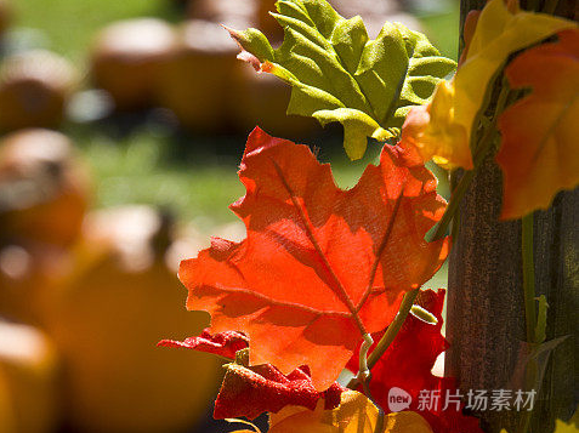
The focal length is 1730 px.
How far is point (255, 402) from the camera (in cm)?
55.3
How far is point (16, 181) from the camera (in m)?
2.21
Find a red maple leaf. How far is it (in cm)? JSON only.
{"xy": [318, 256], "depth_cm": 55.2}
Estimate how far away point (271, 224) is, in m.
0.55
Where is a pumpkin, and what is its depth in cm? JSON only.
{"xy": [129, 334], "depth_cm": 191.3}
